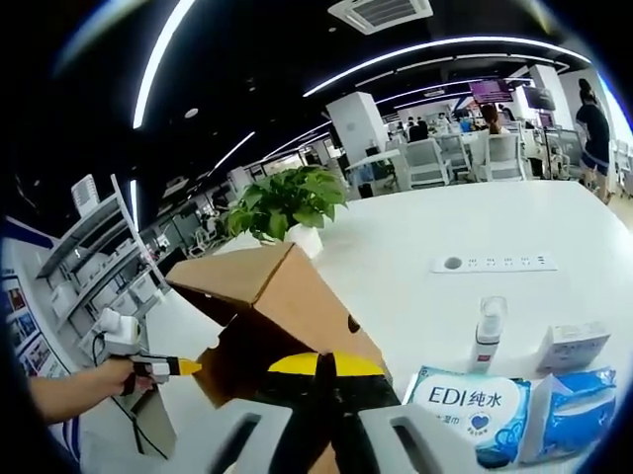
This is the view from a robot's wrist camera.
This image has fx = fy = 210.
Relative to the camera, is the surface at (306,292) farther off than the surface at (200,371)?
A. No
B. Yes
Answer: A.
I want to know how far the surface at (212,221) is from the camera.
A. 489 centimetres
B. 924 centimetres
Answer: A.
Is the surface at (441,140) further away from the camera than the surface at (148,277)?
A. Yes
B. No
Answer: A.
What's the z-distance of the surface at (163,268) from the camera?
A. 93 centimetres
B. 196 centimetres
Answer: B.
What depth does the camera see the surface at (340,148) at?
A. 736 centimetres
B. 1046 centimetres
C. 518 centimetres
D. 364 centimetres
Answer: C.
